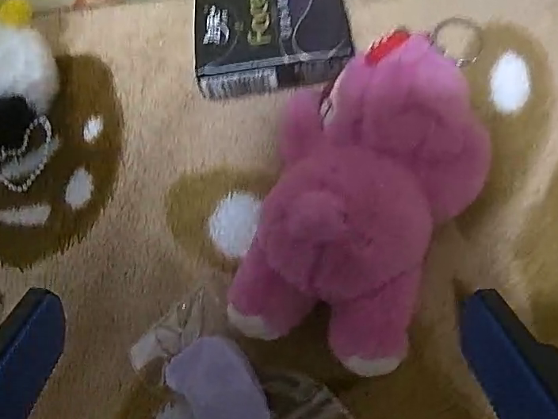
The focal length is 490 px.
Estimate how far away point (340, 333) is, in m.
0.149
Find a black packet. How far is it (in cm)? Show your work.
Position in the image: (273, 32)
Edge pixels: (194, 49), (349, 25)
Span in the image = √((349 - 194)² + (49 - 25)²) = 157 px
Actual span ≈ 6.4 cm
Depth = focal length × actual span / span in the image = 490 × 6.4 / 157 = 20.0 cm
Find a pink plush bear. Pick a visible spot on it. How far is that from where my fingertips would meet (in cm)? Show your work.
Where the fingertips would meet: at (266, 289), depth ≈ 12.9 cm
Pink plush bear: at (360, 191), depth ≈ 14.4 cm
Ahead = object depth - fingertip depth = 14.4 - 12.9 = 1.5 cm
Right of the fingertips ≈ 2.8 cm
Down from the fingertips ≈ -2.5 cm
Total distance = √(ahead² + right² + down²) = √(1.5² + 2.8² + (-2.5)²) = 4.0 cm
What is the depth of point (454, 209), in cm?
15.8
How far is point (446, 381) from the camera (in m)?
0.154
